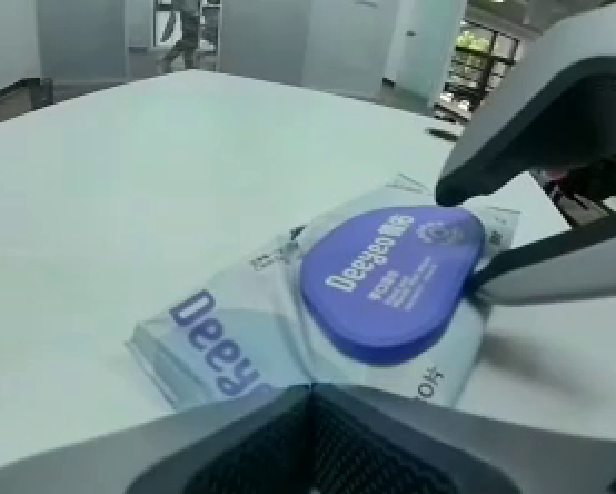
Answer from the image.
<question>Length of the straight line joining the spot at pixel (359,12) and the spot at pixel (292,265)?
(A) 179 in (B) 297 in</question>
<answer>A</answer>
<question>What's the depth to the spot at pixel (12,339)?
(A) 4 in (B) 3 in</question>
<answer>A</answer>
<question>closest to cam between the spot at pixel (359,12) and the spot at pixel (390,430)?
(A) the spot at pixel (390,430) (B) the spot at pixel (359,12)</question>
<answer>A</answer>
